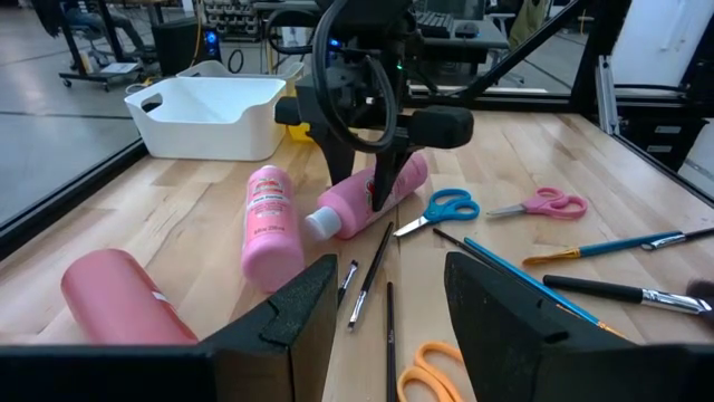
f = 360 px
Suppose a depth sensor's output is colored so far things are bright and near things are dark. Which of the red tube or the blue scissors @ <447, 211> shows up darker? The red tube
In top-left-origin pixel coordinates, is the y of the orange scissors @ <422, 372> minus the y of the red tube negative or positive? Positive
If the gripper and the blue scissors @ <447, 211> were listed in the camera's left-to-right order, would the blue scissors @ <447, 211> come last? Yes
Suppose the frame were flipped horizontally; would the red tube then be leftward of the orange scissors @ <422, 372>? No
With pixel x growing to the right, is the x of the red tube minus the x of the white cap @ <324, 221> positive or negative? Negative
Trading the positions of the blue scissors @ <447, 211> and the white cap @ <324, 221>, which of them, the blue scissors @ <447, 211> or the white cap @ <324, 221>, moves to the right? The white cap
